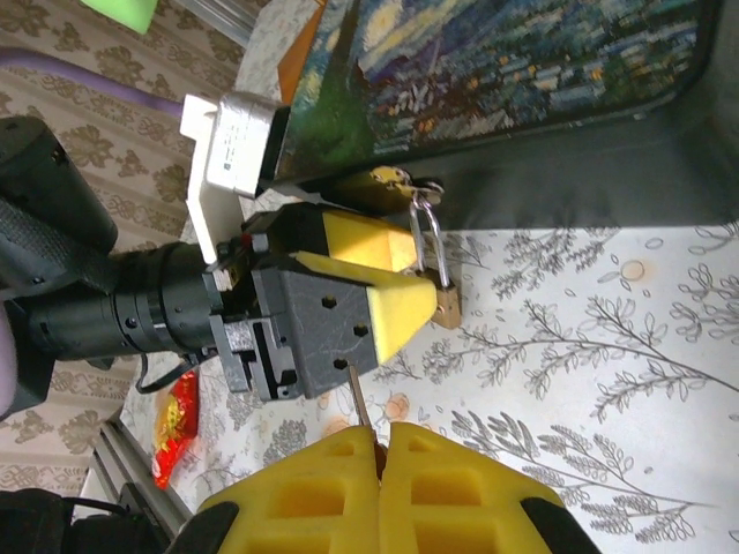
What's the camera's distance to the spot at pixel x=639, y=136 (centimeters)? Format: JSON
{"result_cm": 12.8}
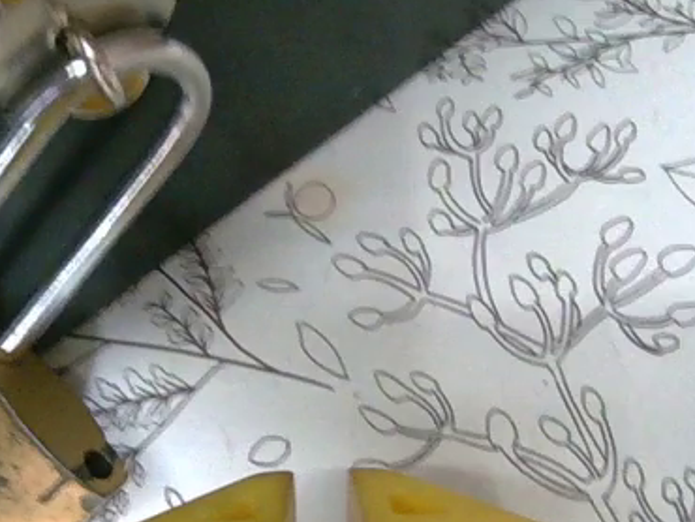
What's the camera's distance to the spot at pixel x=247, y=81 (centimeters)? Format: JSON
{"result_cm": 10.0}
